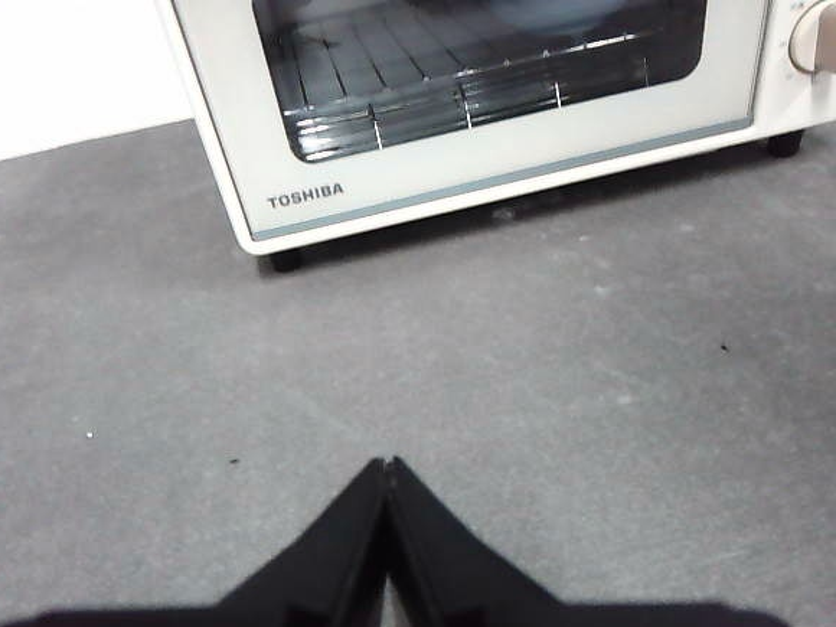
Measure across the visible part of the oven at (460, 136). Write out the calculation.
Real span ≈ 35.3 cm
Edge pixels: (201, 136), (802, 136)
Span in the image = 802 − 201 = 601 px
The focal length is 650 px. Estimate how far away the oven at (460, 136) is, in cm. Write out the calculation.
Distance = focal length × real span ÷ span in the image = 650 × 35.3 ÷ 601 = 38.2 cm
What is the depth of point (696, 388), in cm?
27.2
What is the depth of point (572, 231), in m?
0.39
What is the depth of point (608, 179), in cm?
42.9
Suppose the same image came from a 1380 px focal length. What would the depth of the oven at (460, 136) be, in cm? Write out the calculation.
Distance = focal length × real span ÷ span in the image = 1380 × 35.3 ÷ 601 = 81.1 cm
